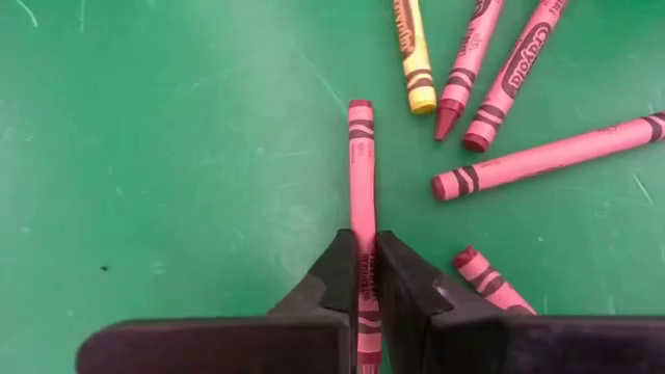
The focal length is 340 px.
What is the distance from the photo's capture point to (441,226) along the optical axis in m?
0.113

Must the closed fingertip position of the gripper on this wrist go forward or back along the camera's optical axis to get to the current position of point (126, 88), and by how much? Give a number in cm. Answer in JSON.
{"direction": "forward", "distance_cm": 2.8}

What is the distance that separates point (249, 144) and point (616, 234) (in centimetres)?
12.7

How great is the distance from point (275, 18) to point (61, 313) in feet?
0.461

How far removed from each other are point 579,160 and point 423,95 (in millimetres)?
53

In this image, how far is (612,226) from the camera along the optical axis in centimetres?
10.6

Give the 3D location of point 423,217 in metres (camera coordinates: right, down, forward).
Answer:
(0.030, 0.009, 0.114)

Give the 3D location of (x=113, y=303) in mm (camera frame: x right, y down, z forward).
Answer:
(-83, 42, 124)

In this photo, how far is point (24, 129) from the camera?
0.462 feet

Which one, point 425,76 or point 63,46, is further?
point 63,46

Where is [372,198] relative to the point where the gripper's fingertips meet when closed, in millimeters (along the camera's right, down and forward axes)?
(2, -16, 0)

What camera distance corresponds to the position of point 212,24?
136 mm

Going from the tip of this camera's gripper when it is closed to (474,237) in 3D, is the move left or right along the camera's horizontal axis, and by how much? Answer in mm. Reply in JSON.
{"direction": "right", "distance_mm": 36}

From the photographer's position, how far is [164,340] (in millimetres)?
35

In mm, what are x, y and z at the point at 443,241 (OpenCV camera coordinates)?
(36, 17, 112)

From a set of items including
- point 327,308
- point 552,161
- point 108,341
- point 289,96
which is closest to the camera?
point 108,341

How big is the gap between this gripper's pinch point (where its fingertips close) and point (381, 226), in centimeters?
1.0

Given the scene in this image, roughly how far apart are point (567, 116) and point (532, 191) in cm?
2.8

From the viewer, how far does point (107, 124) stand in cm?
13.6

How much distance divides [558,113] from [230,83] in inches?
4.70

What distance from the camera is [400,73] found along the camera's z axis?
123 millimetres

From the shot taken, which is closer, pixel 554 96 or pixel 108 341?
pixel 108 341

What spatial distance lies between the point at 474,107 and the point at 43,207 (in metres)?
0.171

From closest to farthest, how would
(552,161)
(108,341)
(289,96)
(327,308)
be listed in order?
1. (108,341)
2. (327,308)
3. (552,161)
4. (289,96)

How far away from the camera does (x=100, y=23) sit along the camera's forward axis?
14.4cm

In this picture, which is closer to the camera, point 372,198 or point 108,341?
point 108,341

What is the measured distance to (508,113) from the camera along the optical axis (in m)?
0.115
